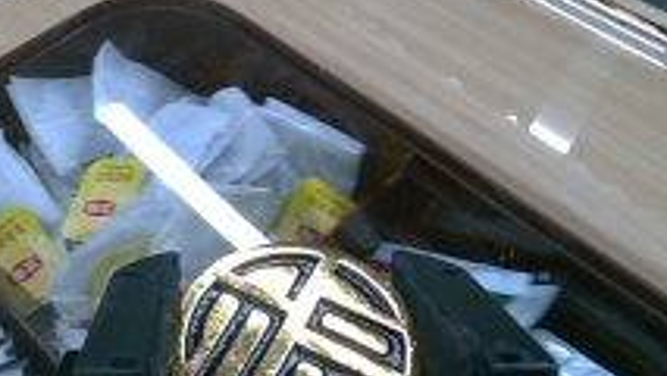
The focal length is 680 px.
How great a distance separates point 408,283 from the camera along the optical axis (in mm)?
92

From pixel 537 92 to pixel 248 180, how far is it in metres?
0.167

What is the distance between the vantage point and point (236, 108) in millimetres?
238

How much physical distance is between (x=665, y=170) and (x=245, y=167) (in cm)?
18.6

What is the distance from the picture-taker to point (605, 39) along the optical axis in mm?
359

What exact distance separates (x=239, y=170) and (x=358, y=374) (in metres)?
0.147

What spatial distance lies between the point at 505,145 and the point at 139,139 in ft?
0.526

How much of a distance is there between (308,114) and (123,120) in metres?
0.066

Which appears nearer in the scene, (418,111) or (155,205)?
(155,205)

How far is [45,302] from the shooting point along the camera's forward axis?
204mm

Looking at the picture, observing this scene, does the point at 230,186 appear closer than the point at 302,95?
Yes

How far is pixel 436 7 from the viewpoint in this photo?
0.366m

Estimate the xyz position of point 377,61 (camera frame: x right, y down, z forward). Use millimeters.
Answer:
(19, -59, 338)

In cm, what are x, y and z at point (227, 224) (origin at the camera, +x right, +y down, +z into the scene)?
(-3.4, 1.1, 21.2)

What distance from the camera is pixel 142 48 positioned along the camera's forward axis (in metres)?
0.264

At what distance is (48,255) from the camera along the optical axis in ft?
0.692

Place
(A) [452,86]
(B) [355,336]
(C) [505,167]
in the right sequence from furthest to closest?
(A) [452,86], (C) [505,167], (B) [355,336]

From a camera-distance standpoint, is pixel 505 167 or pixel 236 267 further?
pixel 505 167

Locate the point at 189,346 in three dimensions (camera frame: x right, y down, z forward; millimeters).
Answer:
(-18, 20, 84)

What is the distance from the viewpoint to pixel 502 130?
12.47 inches

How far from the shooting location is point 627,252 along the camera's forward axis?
0.281 m

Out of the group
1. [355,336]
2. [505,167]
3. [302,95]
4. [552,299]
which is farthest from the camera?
[505,167]

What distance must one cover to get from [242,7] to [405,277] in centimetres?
28.8
